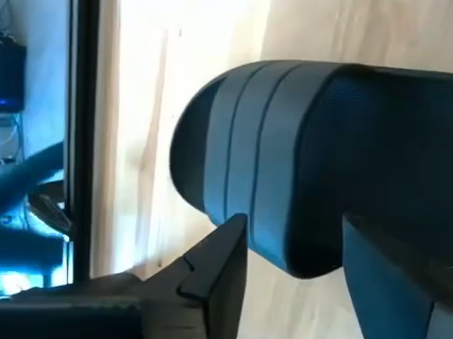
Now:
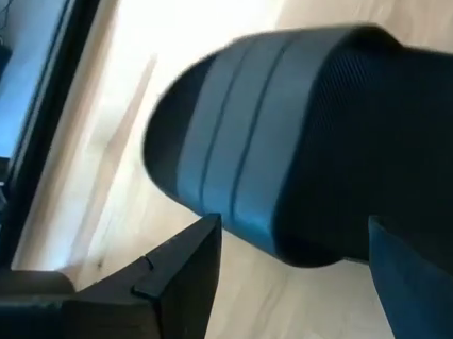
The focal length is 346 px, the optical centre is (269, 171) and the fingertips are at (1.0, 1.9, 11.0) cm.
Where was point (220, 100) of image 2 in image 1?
[227, 129]
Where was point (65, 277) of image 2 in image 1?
[135, 277]
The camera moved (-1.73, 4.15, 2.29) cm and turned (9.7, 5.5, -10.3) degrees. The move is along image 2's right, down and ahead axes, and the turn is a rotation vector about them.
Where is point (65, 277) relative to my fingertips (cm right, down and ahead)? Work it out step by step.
Same point in image 1: (135, 277)
Lens distortion: small
With the camera's turn undone = (135, 277) rotated by (-9.7, -5.5, 10.3) degrees = (60, 319)
Disparity in y = 319 - 277 = 42 px
Pixels from centre = 319 - 171 = 148 px
Depth = (focal length × move down - pixels from centre × move ahead) / disparity = (346 × 4.15 - 148 × 2.29) / 42 = (1435.9 - 338.92) / 42 = 1096.98 / 42 = 26.1 cm
Right of the camera ≈ -15.6 cm
Down from the camera ≈ 8.2 cm
From the fingertips = (right, down, depth) - fingertips = (-15.6, 8.2, 26.1) - (1.0, 1.9, 11.0) = (-16.6, 6.3, 15.1) cm
Is that point where the fingertips would close? no
